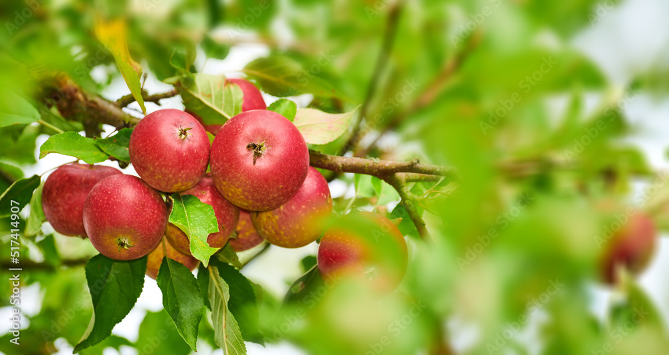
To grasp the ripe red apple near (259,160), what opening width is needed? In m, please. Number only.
0.068
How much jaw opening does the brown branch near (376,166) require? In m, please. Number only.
0.011
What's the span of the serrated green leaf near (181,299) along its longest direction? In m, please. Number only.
0.071
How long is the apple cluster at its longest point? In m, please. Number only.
0.246
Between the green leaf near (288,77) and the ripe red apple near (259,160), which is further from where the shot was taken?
green leaf
